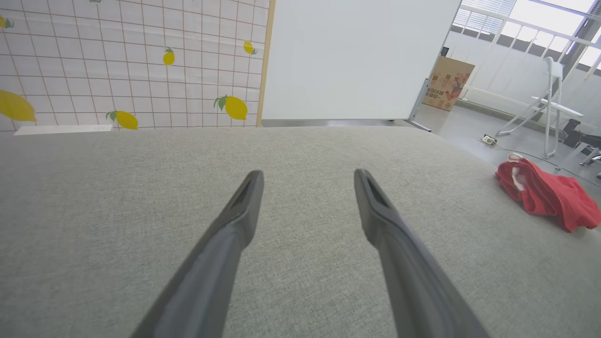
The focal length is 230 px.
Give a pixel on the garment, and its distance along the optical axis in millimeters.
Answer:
(545, 192), 307 millimeters

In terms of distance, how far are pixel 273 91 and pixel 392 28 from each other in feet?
2.20

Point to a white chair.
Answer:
(549, 103)

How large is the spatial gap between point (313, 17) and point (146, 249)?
1004 millimetres

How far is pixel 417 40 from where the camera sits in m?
1.22

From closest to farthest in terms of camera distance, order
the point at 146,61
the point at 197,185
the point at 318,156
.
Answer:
1. the point at 197,185
2. the point at 318,156
3. the point at 146,61

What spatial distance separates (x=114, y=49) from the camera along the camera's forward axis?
589 millimetres

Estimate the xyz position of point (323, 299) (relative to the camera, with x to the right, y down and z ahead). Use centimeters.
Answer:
(1.6, 9.4, 15.0)

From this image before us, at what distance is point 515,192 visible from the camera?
338 millimetres

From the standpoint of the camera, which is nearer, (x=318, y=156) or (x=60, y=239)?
(x=60, y=239)

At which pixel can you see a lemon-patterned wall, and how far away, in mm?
(118, 60), 606 mm

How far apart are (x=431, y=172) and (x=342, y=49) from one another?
2.903 ft

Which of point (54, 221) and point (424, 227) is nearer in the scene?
point (54, 221)

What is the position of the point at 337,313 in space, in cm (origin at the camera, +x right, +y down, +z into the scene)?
(2.5, 10.0, 14.4)

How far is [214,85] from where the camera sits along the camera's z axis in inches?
29.52

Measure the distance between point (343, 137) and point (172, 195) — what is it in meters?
0.28

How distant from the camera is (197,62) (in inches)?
27.30

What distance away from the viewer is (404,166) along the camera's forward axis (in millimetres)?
341

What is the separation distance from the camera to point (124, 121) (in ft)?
2.28

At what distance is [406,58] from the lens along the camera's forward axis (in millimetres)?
1259
